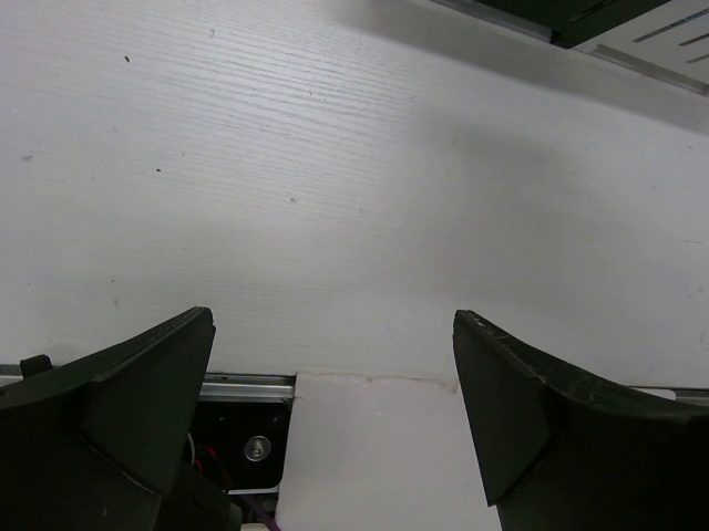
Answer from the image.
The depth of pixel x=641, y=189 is 417 mm.
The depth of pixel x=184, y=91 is 291 mm.
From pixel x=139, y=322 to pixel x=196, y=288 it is 45 mm.
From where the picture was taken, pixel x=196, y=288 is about 309 mm away.
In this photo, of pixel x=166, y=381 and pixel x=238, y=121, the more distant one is pixel x=238, y=121.
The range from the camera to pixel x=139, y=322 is 301 mm.
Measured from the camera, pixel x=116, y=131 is 283 mm away.
